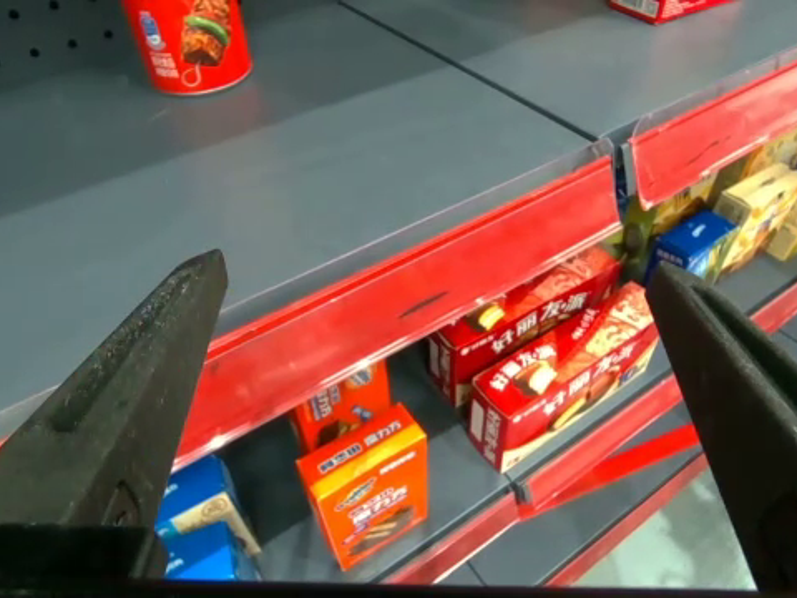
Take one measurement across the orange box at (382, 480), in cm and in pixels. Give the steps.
True span ≈ 10.0 cm
Endpoints: (317, 517), (426, 457)
Apparent span = sqrt((426 - 317)^2 + (517 - 457)^2) = 124 px
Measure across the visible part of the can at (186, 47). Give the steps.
True span ≈ 6.0 cm
Endpoints: (140, 47), (246, 47)
Apparent span = 246 - 140 = 106 px
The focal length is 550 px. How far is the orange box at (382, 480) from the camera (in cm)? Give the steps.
Depth = focal length * true span / apparent span = 550 * 10.0 / 124 = 44.4 cm
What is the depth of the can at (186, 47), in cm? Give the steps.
Depth = focal length * true span / apparent span = 550 * 6.0 / 106 = 31.1 cm
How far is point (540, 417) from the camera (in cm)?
55.1
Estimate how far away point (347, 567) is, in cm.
52.6
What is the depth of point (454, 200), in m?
0.25
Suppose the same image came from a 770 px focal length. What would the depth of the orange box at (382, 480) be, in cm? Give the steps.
Depth = focal length * true span / apparent span = 770 * 10.0 / 124 = 62.1 cm
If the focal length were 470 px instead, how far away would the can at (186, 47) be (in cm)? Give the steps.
Depth = focal length * true span / apparent span = 470 * 6.0 / 106 = 26.6 cm
